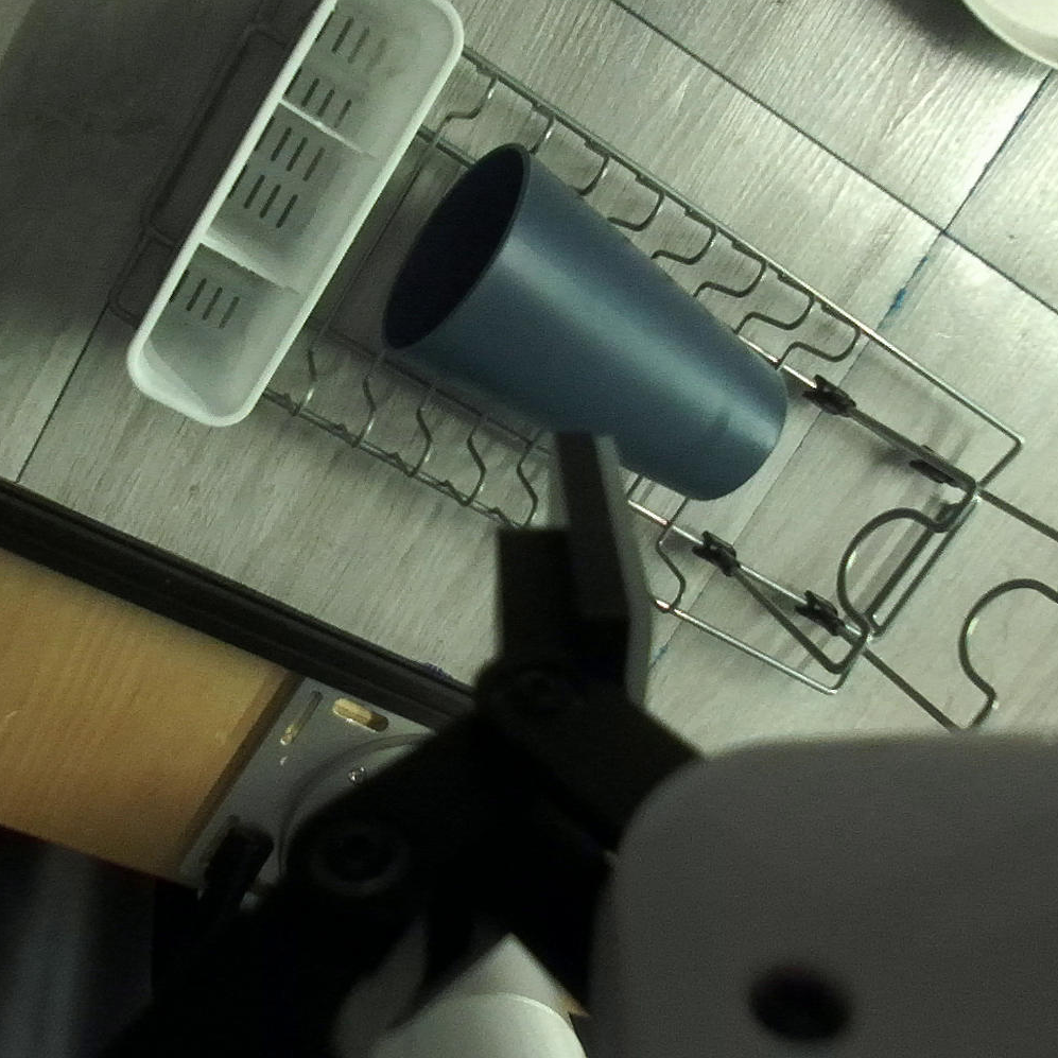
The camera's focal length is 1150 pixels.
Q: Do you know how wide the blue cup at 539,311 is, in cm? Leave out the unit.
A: 7.3
